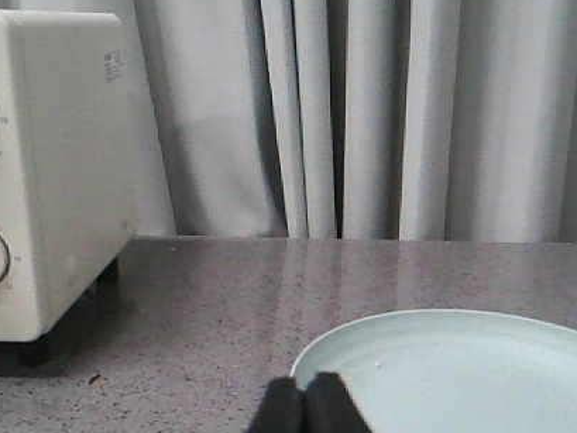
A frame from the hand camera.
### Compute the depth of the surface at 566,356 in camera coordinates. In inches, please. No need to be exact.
16 inches

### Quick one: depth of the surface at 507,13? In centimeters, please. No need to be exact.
66 centimeters

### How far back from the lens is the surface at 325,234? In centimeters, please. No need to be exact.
69 centimeters

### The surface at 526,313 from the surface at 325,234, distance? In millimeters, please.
240 millimeters

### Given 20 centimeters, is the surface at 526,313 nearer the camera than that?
No

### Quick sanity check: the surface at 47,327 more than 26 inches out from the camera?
No

